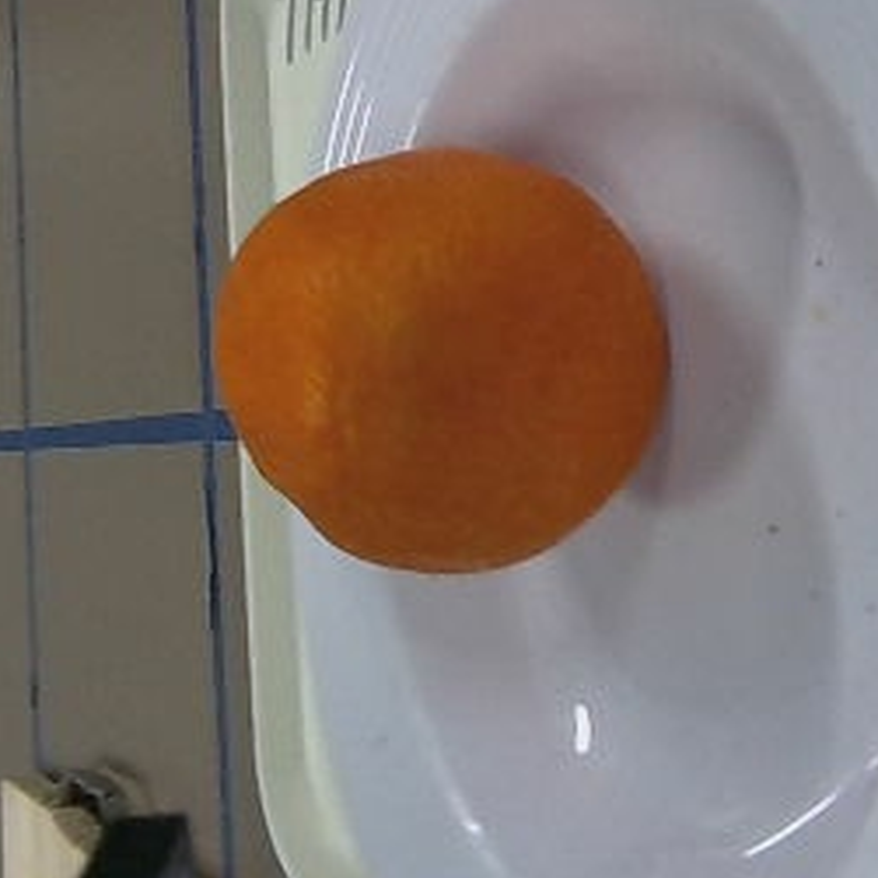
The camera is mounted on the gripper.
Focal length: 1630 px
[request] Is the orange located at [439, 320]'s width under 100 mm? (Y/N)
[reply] Y
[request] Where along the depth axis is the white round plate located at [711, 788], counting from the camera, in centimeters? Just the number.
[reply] 27.8
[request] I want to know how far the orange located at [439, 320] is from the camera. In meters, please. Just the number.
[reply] 0.257
